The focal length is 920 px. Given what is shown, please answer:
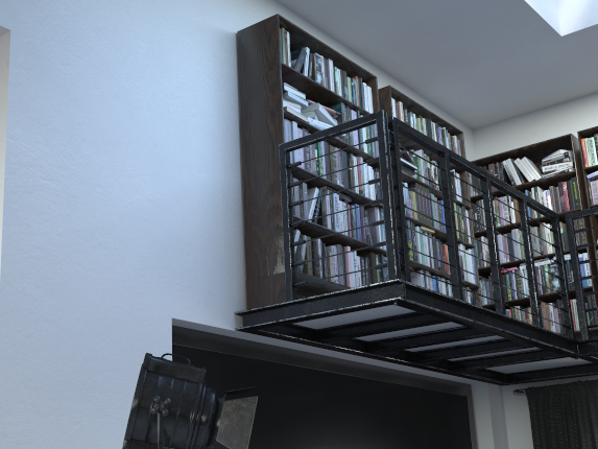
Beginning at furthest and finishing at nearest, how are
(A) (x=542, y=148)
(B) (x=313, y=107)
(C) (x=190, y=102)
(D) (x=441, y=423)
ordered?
(A) (x=542, y=148)
(D) (x=441, y=423)
(B) (x=313, y=107)
(C) (x=190, y=102)

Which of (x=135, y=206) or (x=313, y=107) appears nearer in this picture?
(x=135, y=206)

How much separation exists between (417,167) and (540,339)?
139cm

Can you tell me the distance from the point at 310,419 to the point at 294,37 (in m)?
2.17

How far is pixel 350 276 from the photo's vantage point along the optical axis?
16.9 ft

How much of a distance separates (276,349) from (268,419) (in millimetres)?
394

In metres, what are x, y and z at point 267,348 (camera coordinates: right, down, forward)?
(-0.17, 0.67, 5.02)

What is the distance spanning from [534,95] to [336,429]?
322cm

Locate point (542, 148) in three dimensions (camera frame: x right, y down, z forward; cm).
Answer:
(183, -57, 719)

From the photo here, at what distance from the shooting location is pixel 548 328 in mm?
6748

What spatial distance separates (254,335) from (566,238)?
300 cm

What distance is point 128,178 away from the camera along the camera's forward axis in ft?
13.9

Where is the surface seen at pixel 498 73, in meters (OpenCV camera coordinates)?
(1.42, -1.08, 6.80)

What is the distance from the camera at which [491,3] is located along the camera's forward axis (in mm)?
5867

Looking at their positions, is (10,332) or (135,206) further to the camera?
(135,206)

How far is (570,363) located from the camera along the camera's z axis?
6.70m

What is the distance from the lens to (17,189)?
12.1 feet

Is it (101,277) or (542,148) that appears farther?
(542,148)

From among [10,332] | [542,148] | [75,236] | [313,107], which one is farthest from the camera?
[542,148]

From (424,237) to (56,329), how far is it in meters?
2.91

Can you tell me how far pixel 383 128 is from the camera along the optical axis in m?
4.40

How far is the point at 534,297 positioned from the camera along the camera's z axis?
18.1ft

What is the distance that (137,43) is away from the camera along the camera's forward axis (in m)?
4.51
